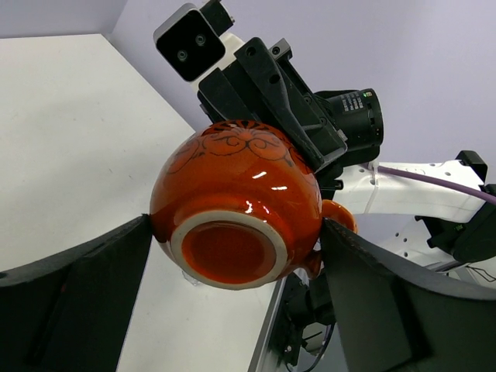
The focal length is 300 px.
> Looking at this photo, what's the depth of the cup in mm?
roughly 114 millimeters
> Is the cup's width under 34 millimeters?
nope
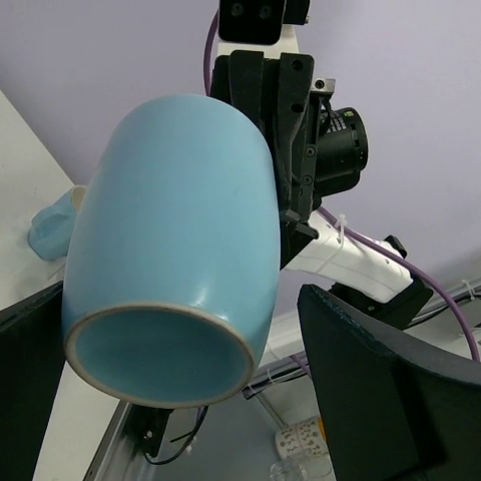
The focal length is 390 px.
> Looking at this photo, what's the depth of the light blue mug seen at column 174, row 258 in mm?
roughly 104 millimeters
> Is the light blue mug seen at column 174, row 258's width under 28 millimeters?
nope
